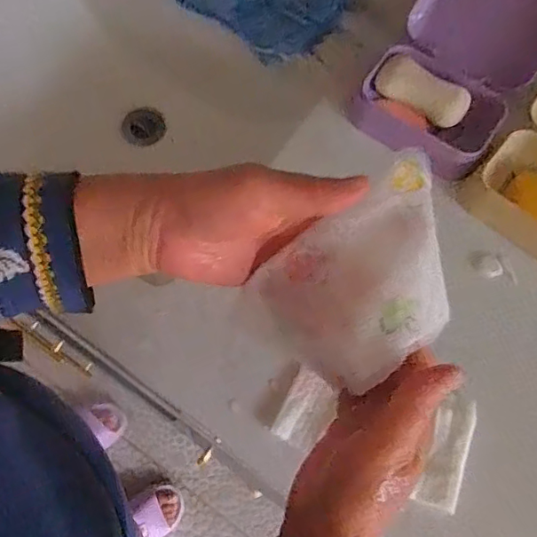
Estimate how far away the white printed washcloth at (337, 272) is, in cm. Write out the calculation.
Edge pixels: (259, 301), (430, 166)
True size ≈ 12.2 cm
Size in pixels = √((430 − 259)² + (301 − 166)²) = 218 px
Focal length ≈ 510 px
Distance from the camera = focal length × true size ÷ size in pixels = 510 × 12.2 ÷ 218 = 28.5 cm
